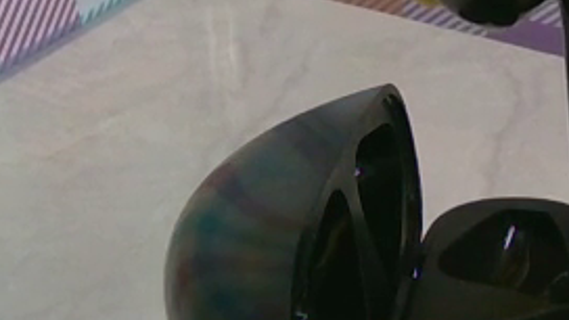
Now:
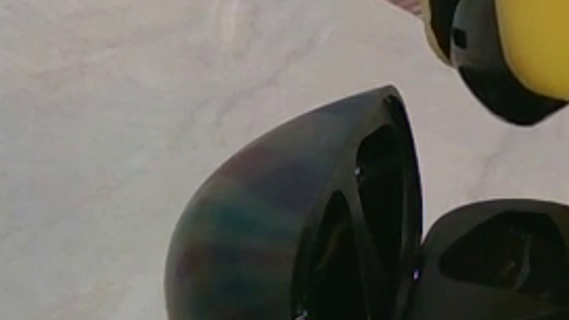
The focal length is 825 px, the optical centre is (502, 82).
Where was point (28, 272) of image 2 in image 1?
out of view
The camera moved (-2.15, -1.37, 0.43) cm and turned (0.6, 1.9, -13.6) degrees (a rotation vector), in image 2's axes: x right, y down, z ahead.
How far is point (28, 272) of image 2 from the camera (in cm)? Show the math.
In image 1: out of view, so can't triangulate
Depth by eye ~ 39.2 cm
